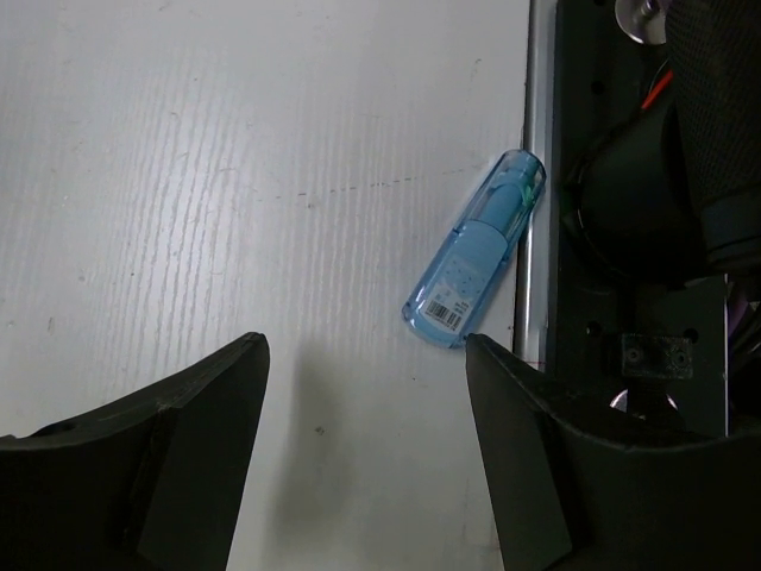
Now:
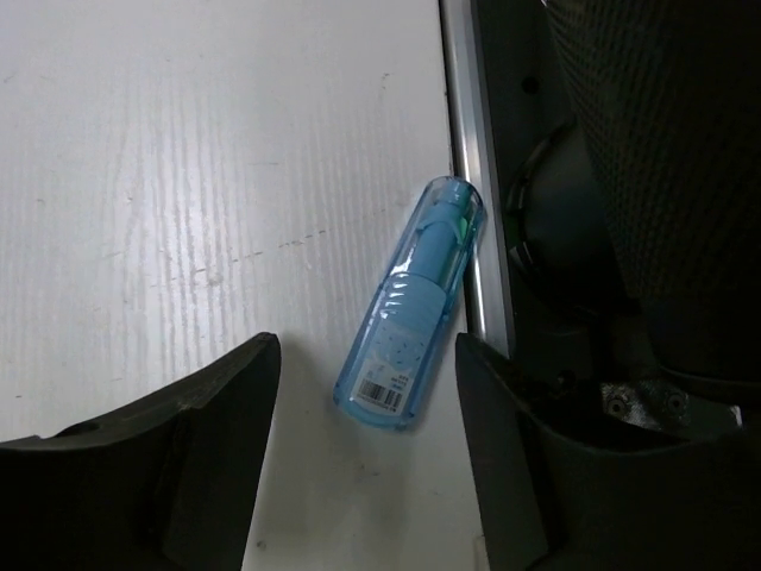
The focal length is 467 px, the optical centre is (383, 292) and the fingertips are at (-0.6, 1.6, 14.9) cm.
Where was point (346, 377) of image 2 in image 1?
[416, 298]
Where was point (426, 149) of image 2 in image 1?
[503, 126]
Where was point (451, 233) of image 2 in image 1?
[518, 195]
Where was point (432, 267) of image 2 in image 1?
[499, 219]
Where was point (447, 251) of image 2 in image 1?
[513, 209]
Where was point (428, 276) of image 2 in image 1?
[495, 226]
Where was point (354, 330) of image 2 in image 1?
[426, 263]
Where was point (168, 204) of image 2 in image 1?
[281, 136]
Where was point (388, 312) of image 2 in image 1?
[459, 249]
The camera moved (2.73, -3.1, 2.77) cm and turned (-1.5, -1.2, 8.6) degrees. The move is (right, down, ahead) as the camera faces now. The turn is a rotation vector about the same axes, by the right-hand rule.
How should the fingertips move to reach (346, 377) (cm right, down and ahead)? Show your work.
Match in image 1: (416, 298)
Lens distortion: small
With the camera's turn undone = (416, 298) rotated by (1.5, 1.2, -8.6) degrees = (425, 280)
Disparity in y = 280 - 377 = -97 px
Pixels from centre = 280 - 292 = -12 px
Depth = (focal length · move down - pixels from centre · move ahead) / disparity = (467 · (-3.1) - (-12) · 2.77) / (-97) = (-1447.7 - (-33.24)) / (-97) = -1414.46 / (-97) = 14.6 cm
Right of the camera = (x - centre x) · depth / focal length = (346 - 383) · 14.6 / 467 = -1.2 cm
Down from the camera = (y - centre y) · depth / focal length = (377 - 292) · 14.6 / 467 = 2.7 cm
From the fingertips = (right, down, depth) - fingertips = (-1.2, 2.7, 14.6) - (-0.6, 1.6, 14.9) = (-0.6, 1.1, -0.3) cm
Between the fingers? yes
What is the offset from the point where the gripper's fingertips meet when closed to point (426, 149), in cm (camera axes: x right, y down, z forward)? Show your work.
Match in image 1: (503, 126)
Lens distortion: small
With the camera's turn undone = (503, 126) rotated by (1.5, 1.2, -8.6) degrees = (487, 94)
Disparity in x = 487 - 426 = 61 px
Pixels from centre = 487 - 383 = 104 px
Depth = (focal length · move right - pixels from centre · move ahead) / disparity = (467 · 2.73 - 104 · 2.77) / 61 = (1274.91 - 288.08) / 61 = 986.83 / 61 = 16.2 cm
Right of the camera = (x - centre x) · depth / focal length = (426 - 383) · 16.2 / 467 = 1.5 cm
Down from the camera = (y - centre y) · depth / focal length = (149 - 292) · 16.2 / 467 = -5.0 cm
From the fingertips = (right, down, depth) - fingertips = (1.5, -5.0, 16.2) - (-0.6, 1.6, 14.9) = (2.1, -6.6, 1.3) cm
Between the fingers? no
